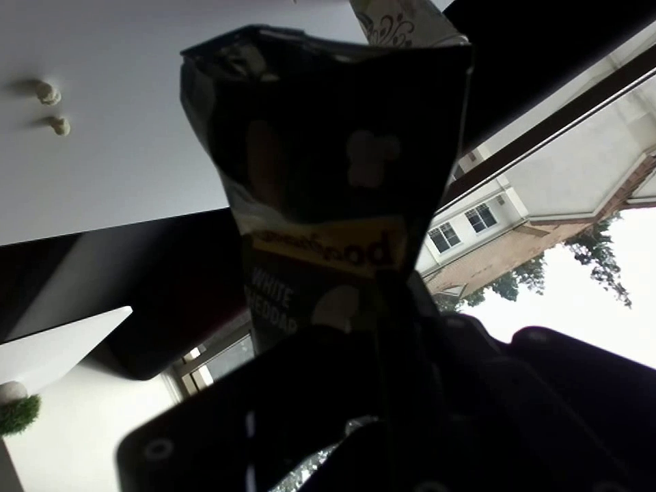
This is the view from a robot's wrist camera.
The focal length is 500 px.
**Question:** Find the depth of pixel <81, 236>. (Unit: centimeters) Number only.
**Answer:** 137

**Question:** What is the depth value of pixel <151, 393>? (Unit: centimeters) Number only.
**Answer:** 229

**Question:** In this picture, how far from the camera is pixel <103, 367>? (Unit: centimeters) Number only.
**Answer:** 215

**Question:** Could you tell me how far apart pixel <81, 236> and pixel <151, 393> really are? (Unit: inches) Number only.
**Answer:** 46

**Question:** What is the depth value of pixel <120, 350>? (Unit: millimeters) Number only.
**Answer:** 2200

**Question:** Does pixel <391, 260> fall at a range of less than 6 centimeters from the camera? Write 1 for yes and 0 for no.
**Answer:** 0

